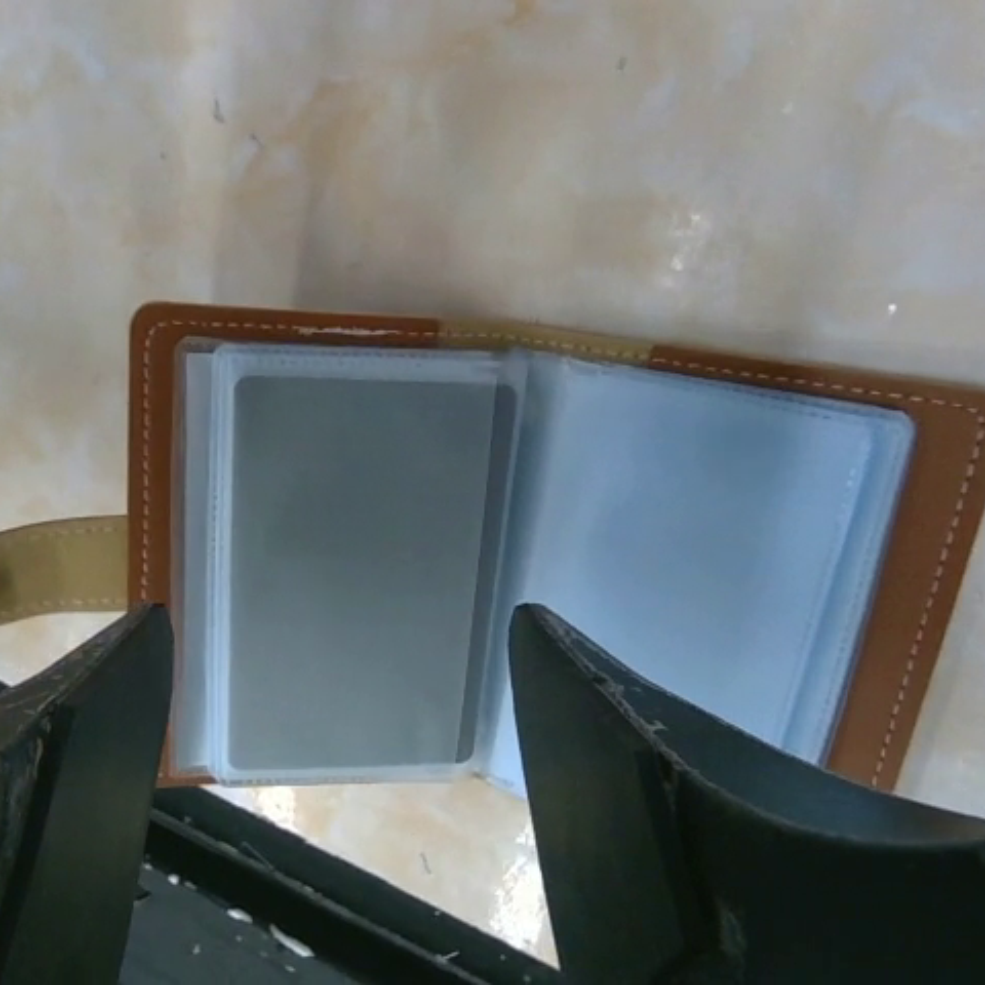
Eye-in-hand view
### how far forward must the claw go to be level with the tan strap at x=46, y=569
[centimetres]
Projected onto the approach axis, the distance from the fingertips to the tan strap at x=46, y=569 comes to 1.8 cm.

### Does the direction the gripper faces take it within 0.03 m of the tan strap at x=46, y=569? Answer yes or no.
No.

